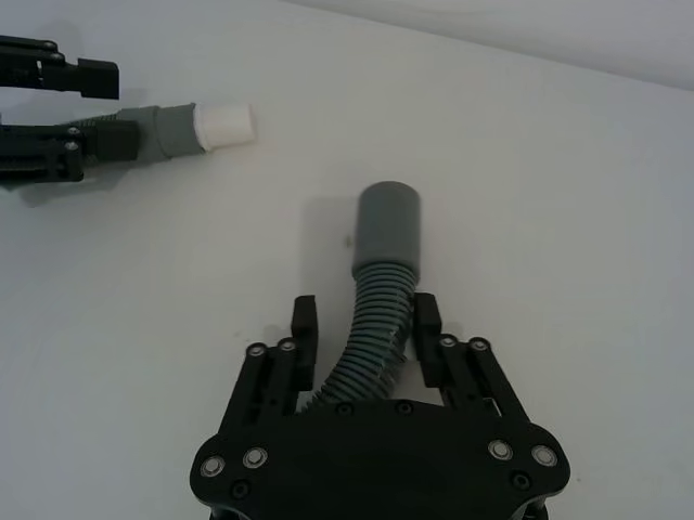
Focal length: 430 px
<question>The spot at pixel [496, 353] is how far from the camera, in cm?</question>
<answer>15.3 centimetres</answer>
<question>Any idea how far the spot at pixel [73, 431] is from the spot at pixel [223, 46], in cm?</question>
<answer>20.9 centimetres</answer>
<question>please estimate depth for the spot at pixel [73, 431]
Measure in cm.</question>
<answer>14.9 centimetres</answer>
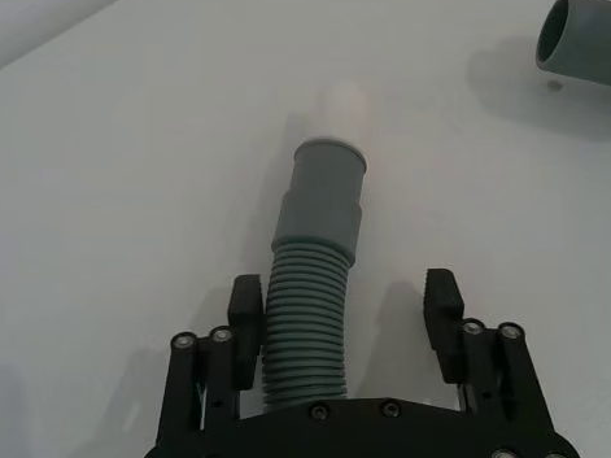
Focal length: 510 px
<question>The spot at pixel [540, 292] is how far from the camera, in cm?</question>
<answer>16.2 centimetres</answer>
<question>Any idea how far the spot at pixel [309, 175] is from the spot at pixel [458, 180], in cm?</question>
<answer>6.0 centimetres</answer>
<question>please estimate depth for the spot at pixel [169, 205]
Measure in cm.</question>
<answer>18.5 centimetres</answer>
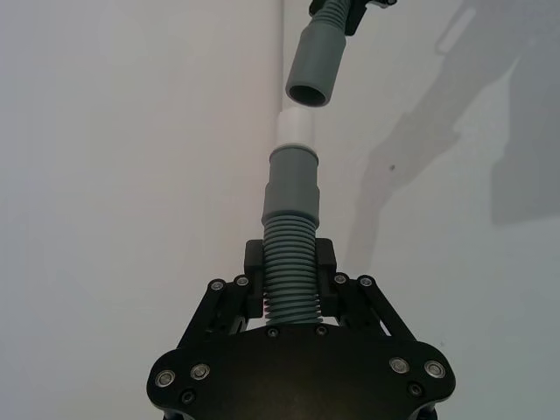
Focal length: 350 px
<question>The spot at pixel [164, 249] is how far from the camera, in cm?</question>
<answer>40.0 centimetres</answer>
<question>Any idea how far the spot at pixel [498, 256] is from the spot at pixel [350, 122], in cm?</question>
<answer>20.7 centimetres</answer>
<question>please estimate depth for the spot at pixel [325, 66]
Measure in cm.</question>
<answer>18.1 centimetres</answer>
